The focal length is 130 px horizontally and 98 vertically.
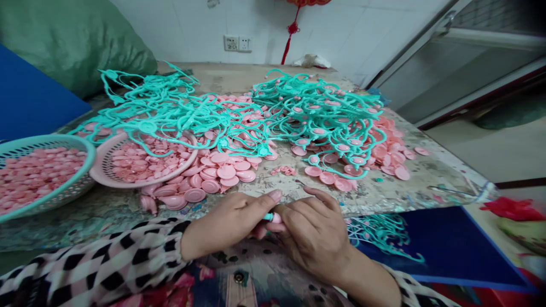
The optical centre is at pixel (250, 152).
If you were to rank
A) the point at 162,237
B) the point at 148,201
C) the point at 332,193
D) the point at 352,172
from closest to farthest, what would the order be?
the point at 162,237, the point at 148,201, the point at 332,193, the point at 352,172

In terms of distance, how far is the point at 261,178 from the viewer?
1.221 feet

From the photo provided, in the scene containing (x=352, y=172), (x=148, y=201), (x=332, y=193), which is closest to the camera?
(x=148, y=201)

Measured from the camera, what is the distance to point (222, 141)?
398mm

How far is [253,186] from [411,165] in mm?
531

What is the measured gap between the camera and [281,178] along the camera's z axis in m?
0.375

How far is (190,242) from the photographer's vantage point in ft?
0.446

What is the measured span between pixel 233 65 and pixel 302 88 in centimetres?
70.1

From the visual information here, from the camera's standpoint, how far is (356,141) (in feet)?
1.155

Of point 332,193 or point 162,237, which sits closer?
point 162,237

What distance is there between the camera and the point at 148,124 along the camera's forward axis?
282 millimetres

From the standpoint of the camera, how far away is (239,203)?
15.5 centimetres

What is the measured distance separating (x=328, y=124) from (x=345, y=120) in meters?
0.046

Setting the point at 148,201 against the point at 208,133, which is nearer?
the point at 148,201

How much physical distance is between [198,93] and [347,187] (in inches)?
29.94

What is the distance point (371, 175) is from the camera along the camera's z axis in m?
0.401

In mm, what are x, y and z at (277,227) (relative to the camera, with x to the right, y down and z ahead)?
(28, 105, 141)

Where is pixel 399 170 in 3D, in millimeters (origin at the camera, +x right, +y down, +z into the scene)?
(456, 72, 409)

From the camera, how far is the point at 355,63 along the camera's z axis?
3.700 ft

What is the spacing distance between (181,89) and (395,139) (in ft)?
3.059

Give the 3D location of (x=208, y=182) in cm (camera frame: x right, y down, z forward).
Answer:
(-10.2, 9.5, 32.6)

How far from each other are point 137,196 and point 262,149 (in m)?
0.356

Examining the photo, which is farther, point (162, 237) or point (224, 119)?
point (224, 119)
